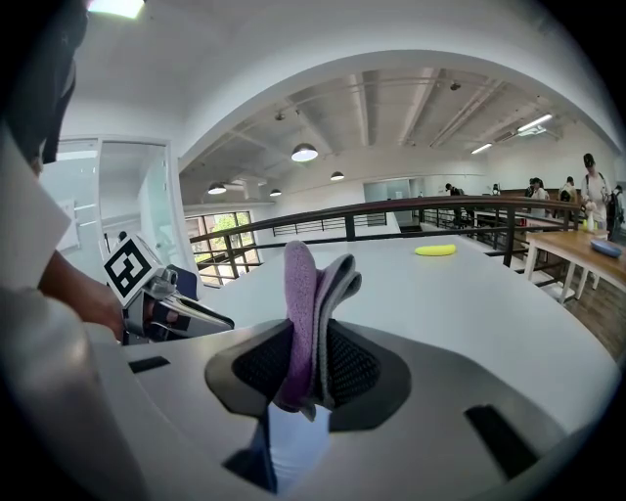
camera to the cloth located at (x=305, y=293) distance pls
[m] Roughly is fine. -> 0.10 m
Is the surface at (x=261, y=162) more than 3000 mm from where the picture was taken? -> yes
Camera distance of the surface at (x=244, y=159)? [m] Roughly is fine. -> 4.66 m
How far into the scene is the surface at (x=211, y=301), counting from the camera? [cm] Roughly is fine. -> 41 cm
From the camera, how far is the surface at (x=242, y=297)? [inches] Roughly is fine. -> 17 in
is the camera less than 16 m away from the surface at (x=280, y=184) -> yes
